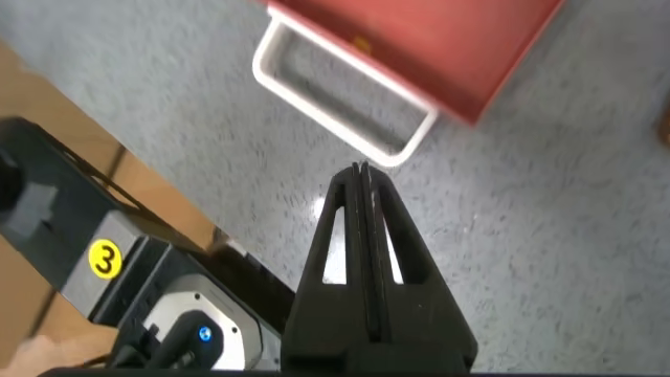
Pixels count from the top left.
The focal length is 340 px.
**Question:** At what distance from the camera does point (500, 91) appear? Answer in centimeters. No need to be exact.
**Answer:** 26 cm

**Question:** At what distance from the camera does the handle seen at (339, 106) appear? Answer in centimeters. No need to be exact.
**Answer:** 30 cm

**Question:** At what distance from the camera does point (638, 218) appear? Answer in centimeters. No need to be exact.
**Answer:** 24 cm

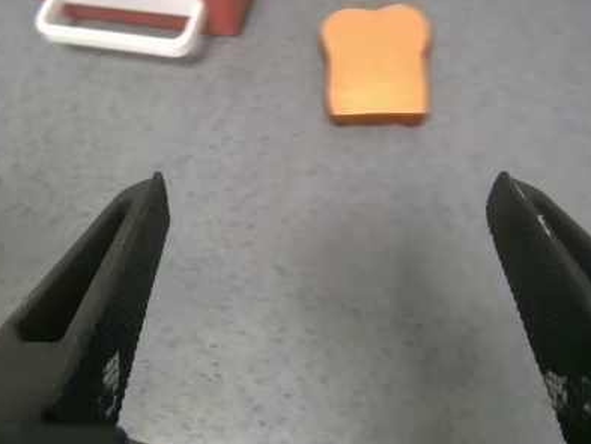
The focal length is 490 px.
**Question:** At what distance from the camera does point (35, 228) appear? Answer in centimeters. No need to be exact.
**Answer:** 40 cm

**Question:** At what distance from the camera does point (403, 360) appear? Answer in centimeters. No need to be exact.
**Answer:** 35 cm

**Question:** At what distance from the camera does point (278, 109) appear? Answer in centimeters. No need to be exact.
**Answer:** 43 cm

